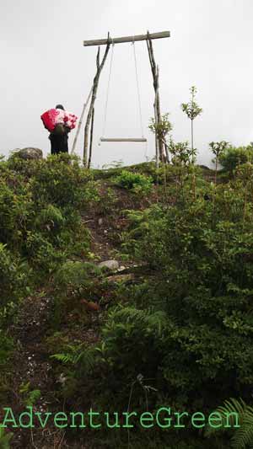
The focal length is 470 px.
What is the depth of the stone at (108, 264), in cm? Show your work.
Edges: (98, 265), (119, 265)
True size ≈ 33.7 cm
Apparent size = 119 - 98 = 21 px
Distance from the camera = focal length * true size / apparent size = 470 * 33.7 / 21 = 754.2 cm
